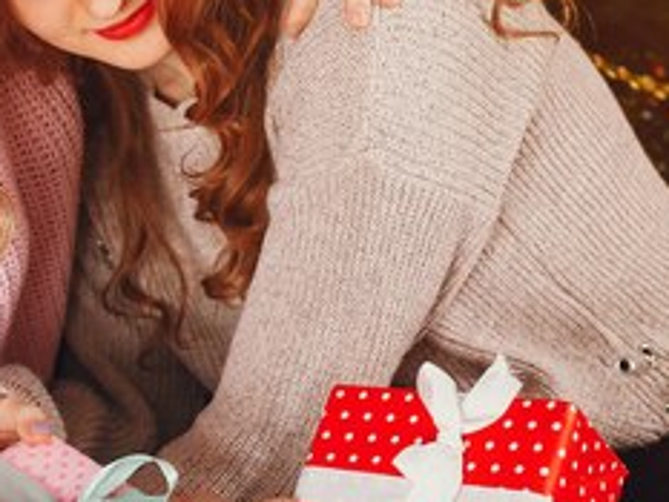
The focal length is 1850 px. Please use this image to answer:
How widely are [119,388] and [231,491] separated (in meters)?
0.27

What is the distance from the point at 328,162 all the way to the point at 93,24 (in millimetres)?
233

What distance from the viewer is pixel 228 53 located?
1622 mm

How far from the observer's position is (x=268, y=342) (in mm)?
1629

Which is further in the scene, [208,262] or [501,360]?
[208,262]

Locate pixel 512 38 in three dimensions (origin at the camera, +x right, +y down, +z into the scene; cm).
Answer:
(15, -18, 159)

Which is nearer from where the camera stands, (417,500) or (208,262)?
(417,500)

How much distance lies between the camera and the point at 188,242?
1.80m

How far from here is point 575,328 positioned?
1689 mm

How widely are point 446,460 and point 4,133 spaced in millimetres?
542

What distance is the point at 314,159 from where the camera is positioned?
156 centimetres

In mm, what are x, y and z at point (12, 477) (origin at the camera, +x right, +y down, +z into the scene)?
(-261, 184, 1492)

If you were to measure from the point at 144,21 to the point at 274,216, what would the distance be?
0.20 m

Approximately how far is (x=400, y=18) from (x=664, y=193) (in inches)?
13.8

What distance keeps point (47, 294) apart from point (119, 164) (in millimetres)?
159

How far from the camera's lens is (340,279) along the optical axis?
1.58 m

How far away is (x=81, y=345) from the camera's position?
1916 millimetres

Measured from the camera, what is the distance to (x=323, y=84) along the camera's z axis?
1.56 metres

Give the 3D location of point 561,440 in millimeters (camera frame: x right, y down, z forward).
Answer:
(175, 147, 1461)

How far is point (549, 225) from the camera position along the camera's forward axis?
1647 mm
